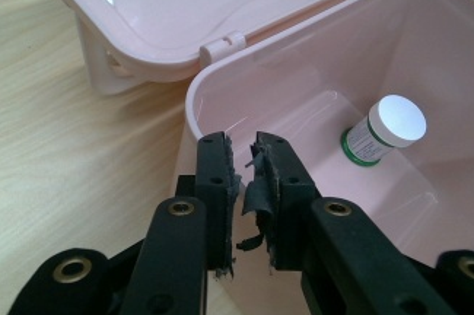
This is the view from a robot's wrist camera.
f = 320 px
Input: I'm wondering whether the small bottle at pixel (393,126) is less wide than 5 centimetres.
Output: yep
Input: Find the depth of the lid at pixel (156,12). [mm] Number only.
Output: 184
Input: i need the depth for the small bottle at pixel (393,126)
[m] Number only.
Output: 0.235
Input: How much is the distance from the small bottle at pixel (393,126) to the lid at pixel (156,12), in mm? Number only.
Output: 186
